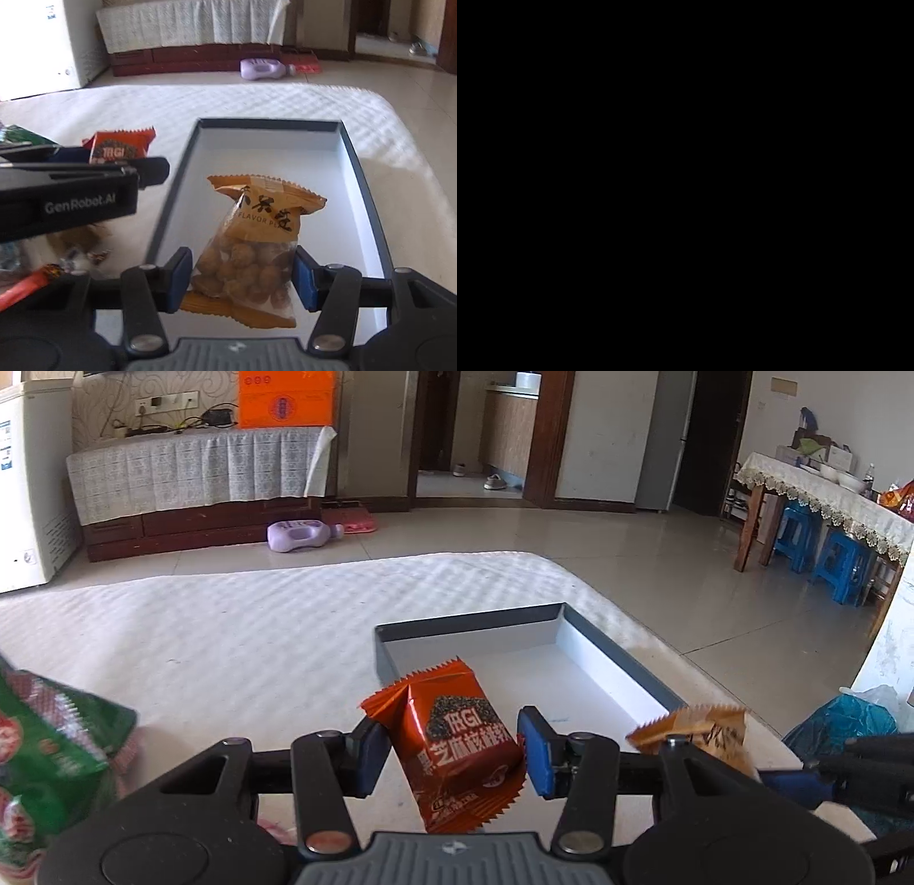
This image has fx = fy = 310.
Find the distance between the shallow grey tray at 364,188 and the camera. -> 0.25 m.
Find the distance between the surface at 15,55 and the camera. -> 1.60 m.
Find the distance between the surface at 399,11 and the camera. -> 2.53 m.
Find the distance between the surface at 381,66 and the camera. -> 2.01 m.
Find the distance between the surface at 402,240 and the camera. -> 0.24 m.
